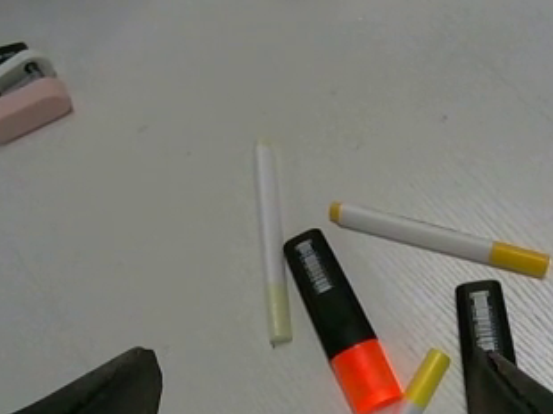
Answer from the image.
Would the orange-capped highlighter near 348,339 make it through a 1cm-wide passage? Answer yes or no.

No

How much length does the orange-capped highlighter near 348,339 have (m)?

I make the orange-capped highlighter near 348,339 about 0.105m.

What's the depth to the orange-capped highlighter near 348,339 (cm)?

About 36.1cm.

